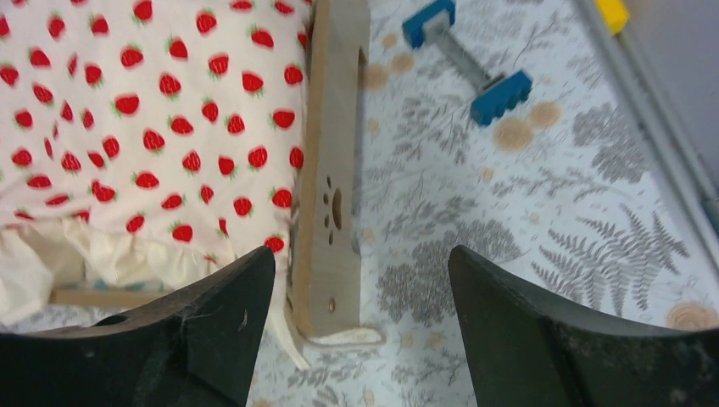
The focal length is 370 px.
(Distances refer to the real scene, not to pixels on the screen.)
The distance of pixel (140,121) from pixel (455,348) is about 0.346 metres.
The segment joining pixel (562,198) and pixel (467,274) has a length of 0.301 metres.
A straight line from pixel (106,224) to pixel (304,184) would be 0.175 metres long.
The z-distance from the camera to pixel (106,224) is 0.301 metres.
